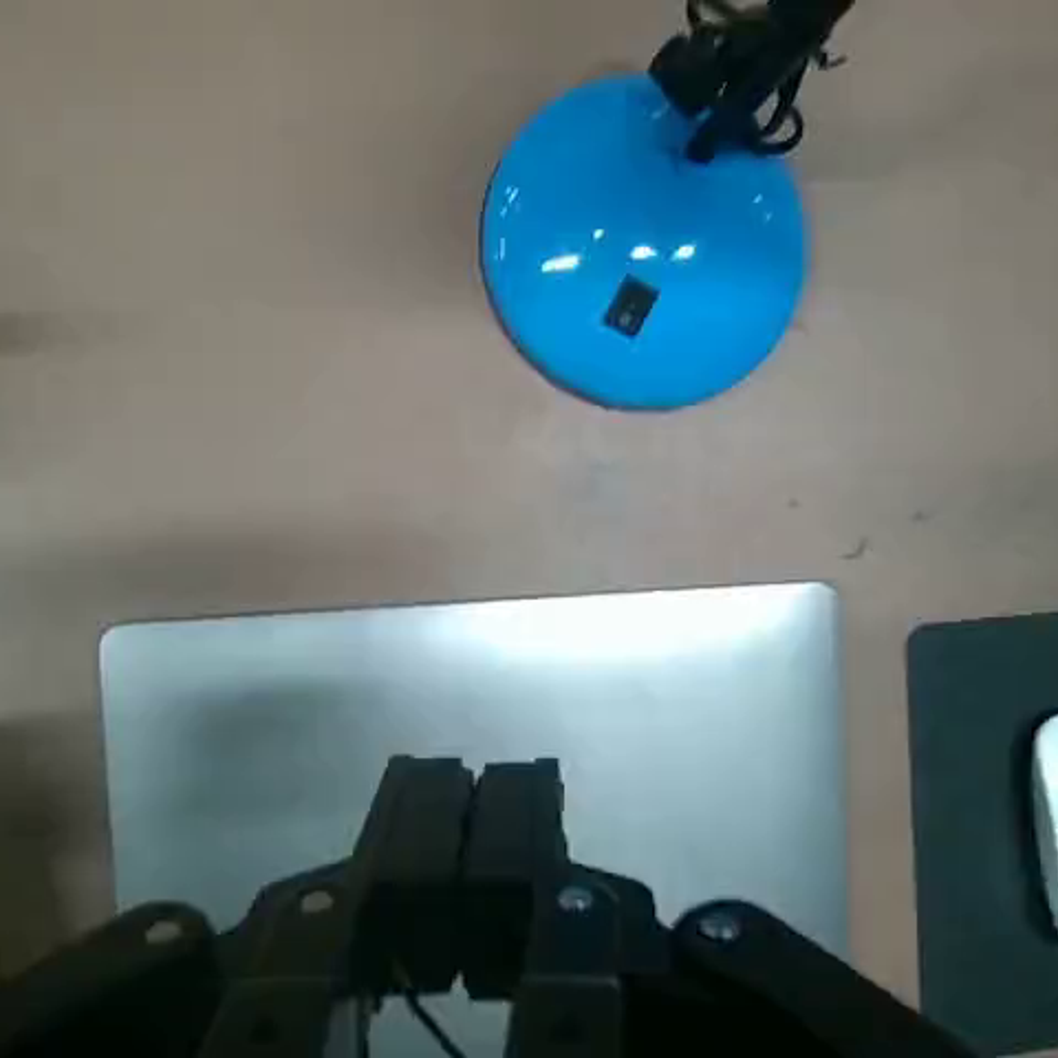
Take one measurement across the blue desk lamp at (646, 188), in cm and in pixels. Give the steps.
True size: about 13.0 cm
Endpoints: (500, 163), (802, 216)
Apparent size = sqrt((802 - 500)^2 + (216 - 163)^2) = 307 px
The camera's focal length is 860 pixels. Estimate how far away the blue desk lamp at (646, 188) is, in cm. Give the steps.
Depth = focal length * true size / apparent size = 860 * 13.0 / 307 = 36.4 cm
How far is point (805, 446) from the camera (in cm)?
37.6
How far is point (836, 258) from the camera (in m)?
0.375
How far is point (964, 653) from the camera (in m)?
0.390
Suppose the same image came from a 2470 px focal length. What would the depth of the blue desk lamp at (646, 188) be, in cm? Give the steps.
Depth = focal length * true size / apparent size = 2470 * 13.0 / 307 = 104.6 cm
